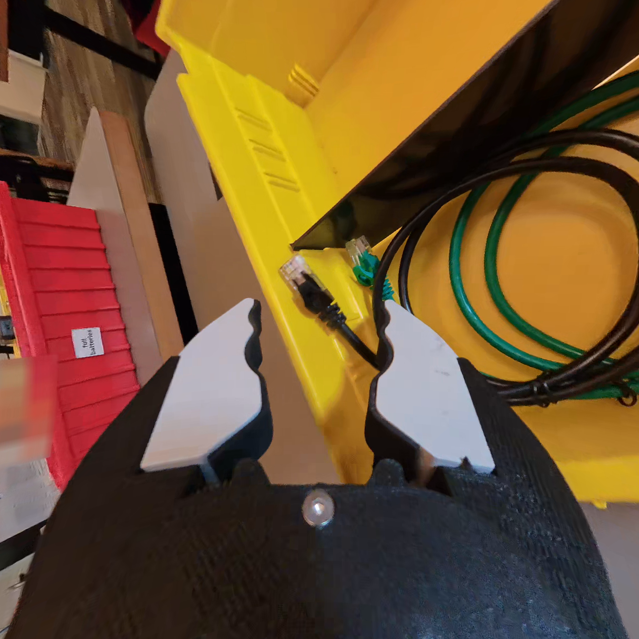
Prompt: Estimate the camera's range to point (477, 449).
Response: About 64 millimeters

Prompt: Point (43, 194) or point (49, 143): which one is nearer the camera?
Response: Point (43, 194)

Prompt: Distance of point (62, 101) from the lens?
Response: About 3066 millimeters

